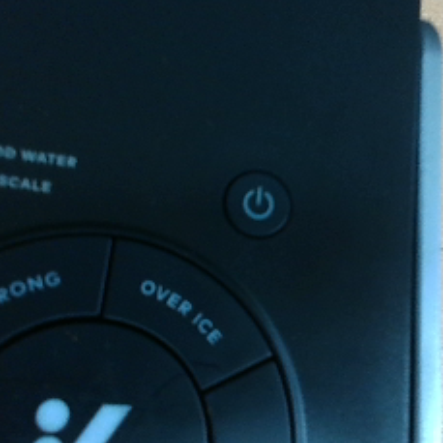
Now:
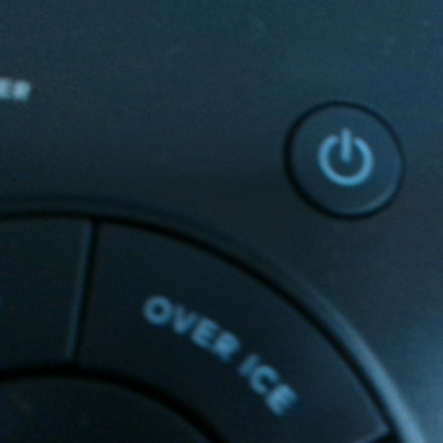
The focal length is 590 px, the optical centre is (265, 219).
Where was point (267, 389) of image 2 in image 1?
[207, 331]
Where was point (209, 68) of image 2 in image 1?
[180, 149]
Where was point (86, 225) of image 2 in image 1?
[108, 240]
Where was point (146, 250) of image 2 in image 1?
[141, 254]
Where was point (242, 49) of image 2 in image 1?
[200, 137]
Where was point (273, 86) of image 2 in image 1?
[217, 159]
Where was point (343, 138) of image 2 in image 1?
[257, 191]
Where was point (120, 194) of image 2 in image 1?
[127, 222]
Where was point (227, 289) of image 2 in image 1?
[186, 277]
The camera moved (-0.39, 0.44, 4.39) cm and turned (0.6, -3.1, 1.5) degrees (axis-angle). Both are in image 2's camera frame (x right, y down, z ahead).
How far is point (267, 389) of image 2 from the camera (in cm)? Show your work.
Match in image 1: (207, 331)
Lens distortion: small
With the camera's turn undone = (207, 331) rotated by (-0.6, 3.1, -1.5) degrees = (242, 338)
Parallax in y = 338 - 389 = -51 px
Pixels from centre = 338 - 219 = 119 px
Depth = (focal length · move down - pixels from centre · move ahead) / parallax = (590 · 0.44 - 119 · 4.39) / (-51) = (259.6 - 522.41) / (-51) = -262.81 / (-51) = 5.2 cm
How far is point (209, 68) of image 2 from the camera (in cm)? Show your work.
Match in image 1: (180, 149)
Lens distortion: small
With the camera's turn undone = (180, 149) rotated by (-0.6, 3.1, -1.5) degrees = (211, 157)
Parallax in y = 157 - 68 = 89 px
Pixels from centre = 157 - 219 = -62 px
Depth = (focal length · move down - pixels from centre · move ahead) / parallax = (590 · 0.44 - (-62) · 4.39) / 89 = (259.6 - (-272.18)) / 89 = 531.78 / 89 = 6.0 cm
